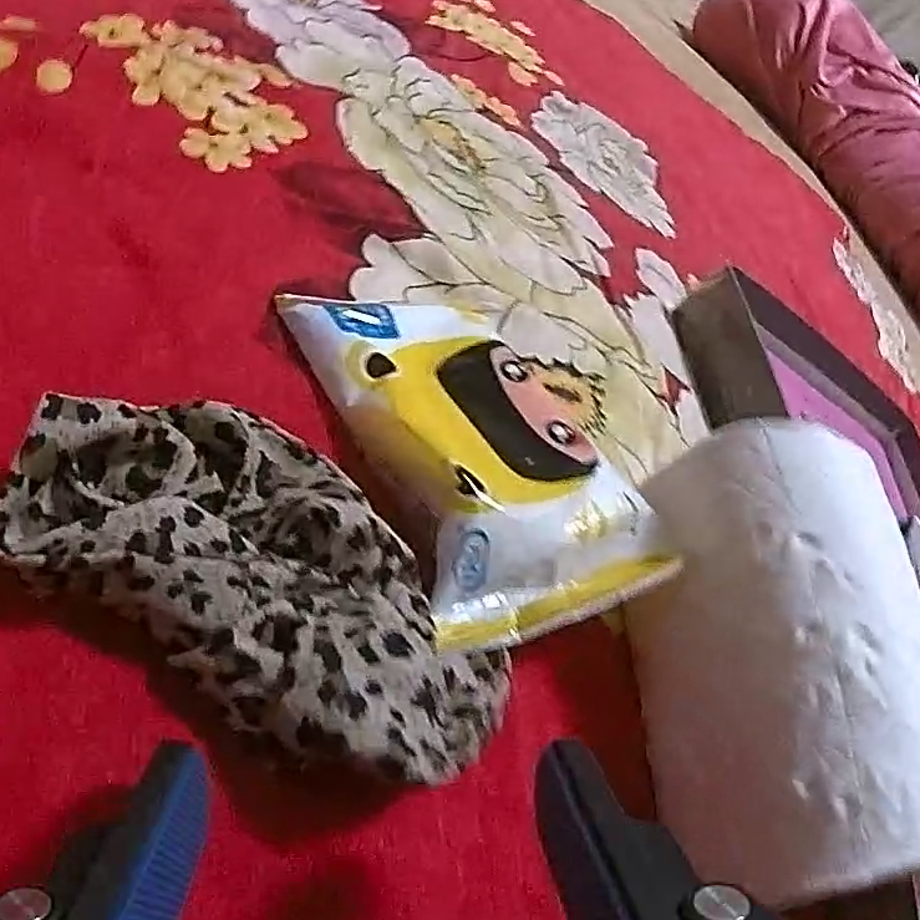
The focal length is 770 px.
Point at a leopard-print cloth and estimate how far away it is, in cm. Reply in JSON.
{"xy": [235, 585], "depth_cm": 13.5}
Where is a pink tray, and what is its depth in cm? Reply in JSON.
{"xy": [821, 385], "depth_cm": 38.3}
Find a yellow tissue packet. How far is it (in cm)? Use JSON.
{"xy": [486, 462], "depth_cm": 18.0}
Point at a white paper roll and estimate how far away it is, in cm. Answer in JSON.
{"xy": [798, 646], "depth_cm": 16.0}
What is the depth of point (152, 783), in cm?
10.3
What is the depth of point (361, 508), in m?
0.155
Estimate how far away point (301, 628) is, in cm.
13.8
